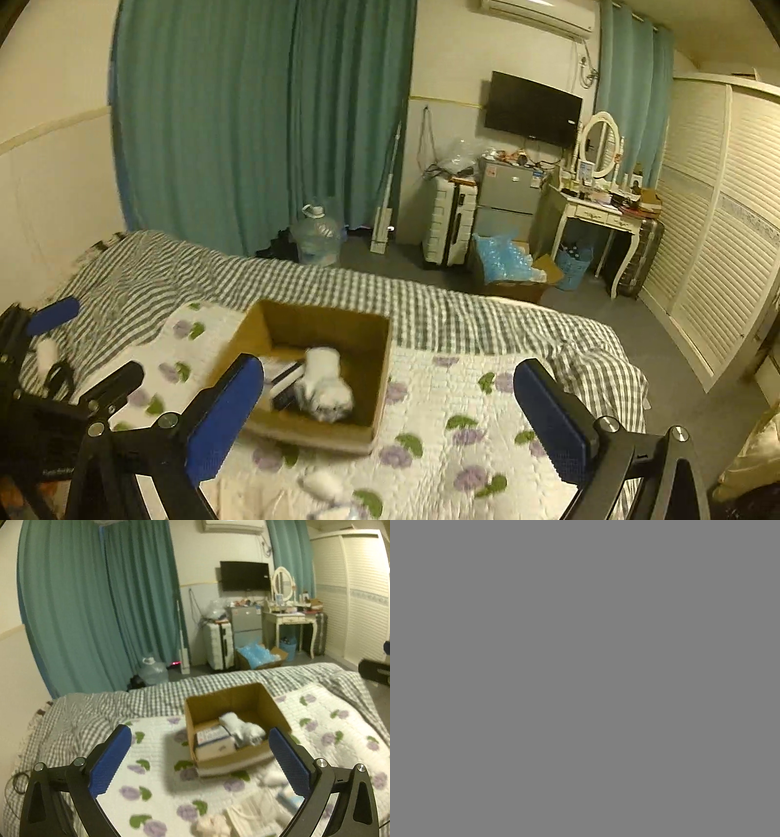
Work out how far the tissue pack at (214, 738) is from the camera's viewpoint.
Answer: The depth is 318 mm.
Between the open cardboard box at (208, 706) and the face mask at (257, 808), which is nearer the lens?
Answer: The face mask is nearer.
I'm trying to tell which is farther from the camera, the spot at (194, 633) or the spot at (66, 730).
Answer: the spot at (194, 633)
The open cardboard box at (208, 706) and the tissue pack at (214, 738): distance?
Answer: They're about 140 mm apart.
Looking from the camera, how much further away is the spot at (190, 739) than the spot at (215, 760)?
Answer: That's about 50 mm.
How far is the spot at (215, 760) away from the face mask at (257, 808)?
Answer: 134 mm or so.
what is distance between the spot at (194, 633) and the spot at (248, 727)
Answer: roughly 1967 mm
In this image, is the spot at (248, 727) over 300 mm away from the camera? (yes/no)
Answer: yes
